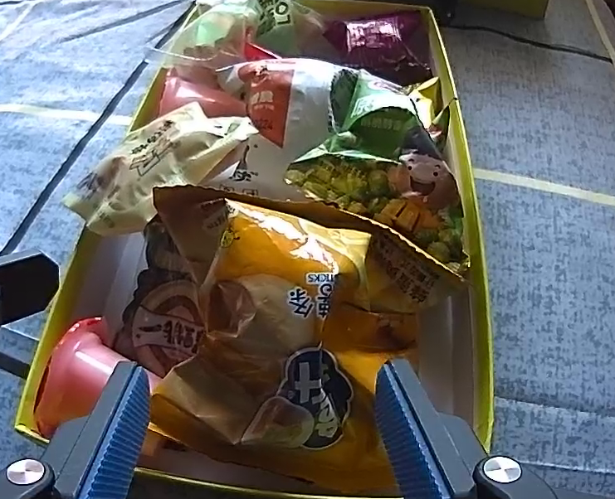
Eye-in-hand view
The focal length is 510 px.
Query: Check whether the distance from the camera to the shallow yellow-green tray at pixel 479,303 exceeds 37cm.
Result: nope
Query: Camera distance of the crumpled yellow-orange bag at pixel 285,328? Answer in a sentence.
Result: The crumpled yellow-orange bag at pixel 285,328 sits 13.1cm from the camera.
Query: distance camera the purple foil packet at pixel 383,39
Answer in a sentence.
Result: The camera is separated from the purple foil packet at pixel 383,39 by 26.6cm.
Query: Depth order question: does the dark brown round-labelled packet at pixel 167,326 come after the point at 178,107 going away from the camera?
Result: nope
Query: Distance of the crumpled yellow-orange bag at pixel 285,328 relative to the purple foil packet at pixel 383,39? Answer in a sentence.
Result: A straight line from the purple foil packet at pixel 383,39 to the crumpled yellow-orange bag at pixel 285,328 would be 19.9cm long.
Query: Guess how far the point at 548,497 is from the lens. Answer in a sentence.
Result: In this image, the depth of the point at 548,497 is roughly 7.1cm.
